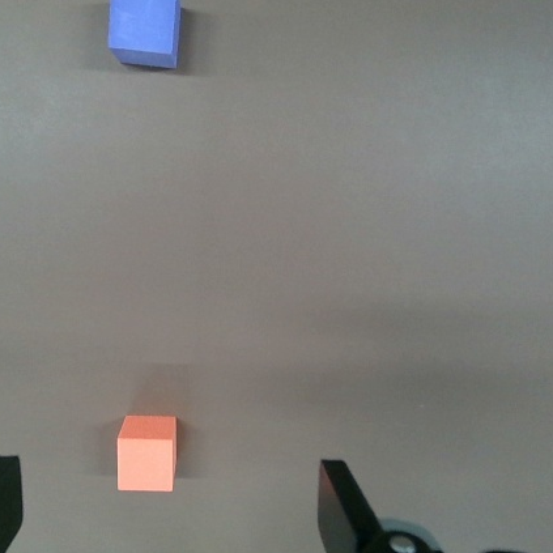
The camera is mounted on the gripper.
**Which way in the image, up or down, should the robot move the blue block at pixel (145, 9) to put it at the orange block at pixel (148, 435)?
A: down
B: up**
A

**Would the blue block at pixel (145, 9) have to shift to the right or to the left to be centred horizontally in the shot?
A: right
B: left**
A

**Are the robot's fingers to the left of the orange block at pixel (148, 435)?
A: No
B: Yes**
A

